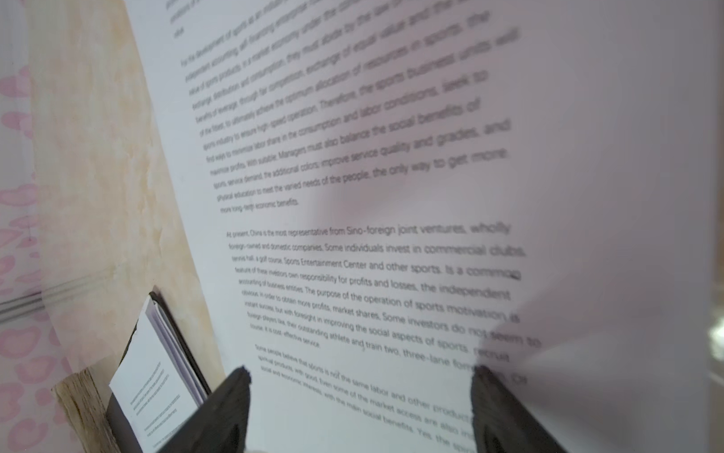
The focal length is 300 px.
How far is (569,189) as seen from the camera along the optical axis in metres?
0.073

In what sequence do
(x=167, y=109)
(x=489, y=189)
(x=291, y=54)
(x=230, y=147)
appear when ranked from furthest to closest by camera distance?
(x=167, y=109) > (x=230, y=147) > (x=291, y=54) > (x=489, y=189)

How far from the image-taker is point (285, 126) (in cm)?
12.0

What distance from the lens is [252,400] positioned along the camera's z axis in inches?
7.73

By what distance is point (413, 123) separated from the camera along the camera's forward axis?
91 millimetres

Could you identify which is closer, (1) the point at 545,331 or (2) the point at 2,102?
(1) the point at 545,331

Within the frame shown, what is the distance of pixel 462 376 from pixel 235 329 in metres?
0.139

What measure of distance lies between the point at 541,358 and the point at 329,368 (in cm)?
9.0

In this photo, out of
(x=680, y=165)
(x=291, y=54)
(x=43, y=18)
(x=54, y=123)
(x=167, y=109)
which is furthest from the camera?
(x=54, y=123)

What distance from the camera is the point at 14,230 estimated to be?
532mm

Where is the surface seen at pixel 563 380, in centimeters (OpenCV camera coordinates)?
(5.6, 4.0, 8.6)

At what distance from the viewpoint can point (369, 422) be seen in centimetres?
13.7

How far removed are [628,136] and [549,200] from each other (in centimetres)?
2.0

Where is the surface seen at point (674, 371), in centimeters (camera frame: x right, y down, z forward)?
(7.2, 3.1, 7.1)

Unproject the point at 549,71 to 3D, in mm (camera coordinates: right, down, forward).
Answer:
(44, -34, 69)

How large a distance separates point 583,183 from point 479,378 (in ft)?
0.185

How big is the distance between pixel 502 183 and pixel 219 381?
228 mm

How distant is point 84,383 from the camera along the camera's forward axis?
0.534m

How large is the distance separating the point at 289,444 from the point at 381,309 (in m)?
0.124

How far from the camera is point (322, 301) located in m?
0.134

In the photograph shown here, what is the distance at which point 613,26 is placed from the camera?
0.061 meters

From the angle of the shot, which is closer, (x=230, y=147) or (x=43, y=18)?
(x=230, y=147)

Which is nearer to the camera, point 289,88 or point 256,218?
point 289,88
